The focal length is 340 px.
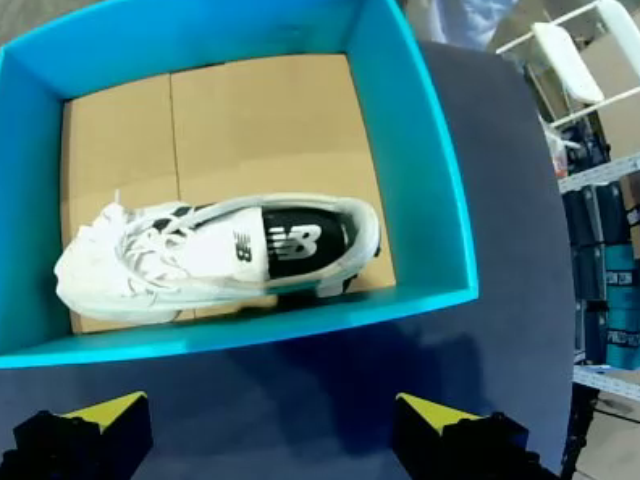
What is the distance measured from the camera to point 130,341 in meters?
0.195

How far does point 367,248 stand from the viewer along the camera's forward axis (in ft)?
0.758

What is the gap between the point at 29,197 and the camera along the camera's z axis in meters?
0.240

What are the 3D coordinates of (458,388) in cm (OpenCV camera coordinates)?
(17.3, 17.3, 36.0)

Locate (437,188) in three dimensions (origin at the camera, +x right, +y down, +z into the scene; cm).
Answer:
(9.2, -4.1, 25.3)

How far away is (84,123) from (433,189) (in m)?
0.376

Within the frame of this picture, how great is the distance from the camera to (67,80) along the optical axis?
0.274m

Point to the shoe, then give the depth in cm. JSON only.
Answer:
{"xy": [218, 251], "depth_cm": 23.3}

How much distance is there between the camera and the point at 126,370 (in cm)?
29.4

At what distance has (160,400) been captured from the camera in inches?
11.72

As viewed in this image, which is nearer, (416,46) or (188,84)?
(416,46)

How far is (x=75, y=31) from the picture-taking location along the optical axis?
0.212 meters

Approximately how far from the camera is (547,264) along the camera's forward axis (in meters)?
0.408

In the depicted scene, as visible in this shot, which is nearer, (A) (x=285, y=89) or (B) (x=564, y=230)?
(A) (x=285, y=89)

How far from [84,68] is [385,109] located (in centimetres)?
32.1

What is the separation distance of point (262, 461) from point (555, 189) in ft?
1.786

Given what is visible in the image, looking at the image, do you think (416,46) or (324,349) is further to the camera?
(324,349)

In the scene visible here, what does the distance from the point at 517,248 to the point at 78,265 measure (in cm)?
49.7
